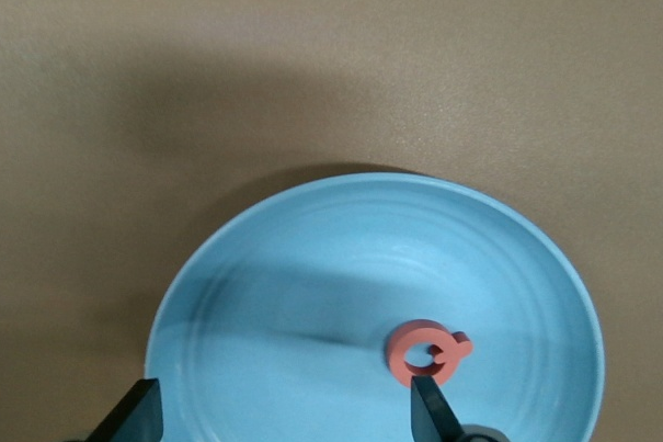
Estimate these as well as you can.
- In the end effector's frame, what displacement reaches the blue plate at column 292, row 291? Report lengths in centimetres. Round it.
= right by 0, up by 3, forward by 3
